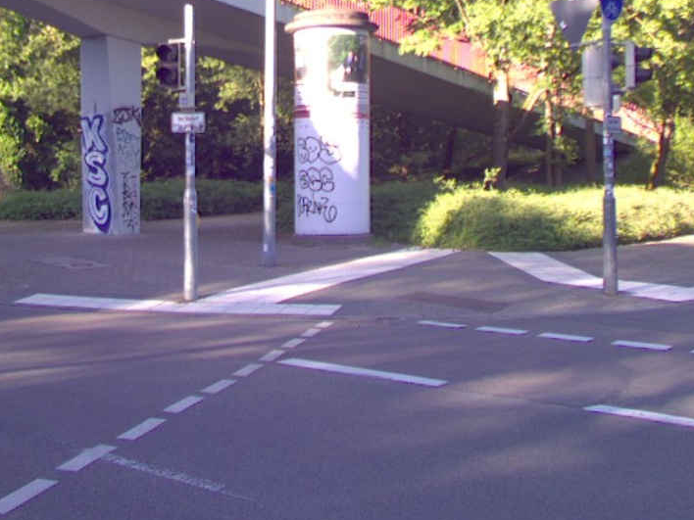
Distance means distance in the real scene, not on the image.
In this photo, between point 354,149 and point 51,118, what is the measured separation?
15.8 meters

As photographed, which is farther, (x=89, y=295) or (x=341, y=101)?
(x=341, y=101)

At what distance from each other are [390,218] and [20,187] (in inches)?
509

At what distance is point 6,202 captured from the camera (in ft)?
87.1

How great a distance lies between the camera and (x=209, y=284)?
13.0 metres

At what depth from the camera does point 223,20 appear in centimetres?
1970

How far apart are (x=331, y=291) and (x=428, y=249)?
5.13 metres

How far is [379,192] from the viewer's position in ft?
66.7

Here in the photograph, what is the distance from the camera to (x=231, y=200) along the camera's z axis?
2567 cm

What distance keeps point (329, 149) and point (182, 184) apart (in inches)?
536

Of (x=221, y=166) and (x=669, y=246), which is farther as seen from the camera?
(x=221, y=166)

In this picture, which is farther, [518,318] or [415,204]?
[415,204]

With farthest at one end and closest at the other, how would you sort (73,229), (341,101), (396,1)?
(73,229)
(396,1)
(341,101)

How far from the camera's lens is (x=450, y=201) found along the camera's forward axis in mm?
18680

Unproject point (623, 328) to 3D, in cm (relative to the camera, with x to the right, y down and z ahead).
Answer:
(286, 66, 1089)

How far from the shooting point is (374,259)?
1619 cm

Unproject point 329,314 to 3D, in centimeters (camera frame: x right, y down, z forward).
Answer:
(-21, 60, 1136)

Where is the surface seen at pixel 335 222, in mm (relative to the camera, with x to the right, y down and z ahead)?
(-219, -638, 17159)

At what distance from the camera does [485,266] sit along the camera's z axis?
15329 mm

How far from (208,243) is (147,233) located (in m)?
2.60

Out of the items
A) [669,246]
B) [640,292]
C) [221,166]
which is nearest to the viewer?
[640,292]

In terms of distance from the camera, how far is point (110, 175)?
1875cm

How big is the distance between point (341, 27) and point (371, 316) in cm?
722
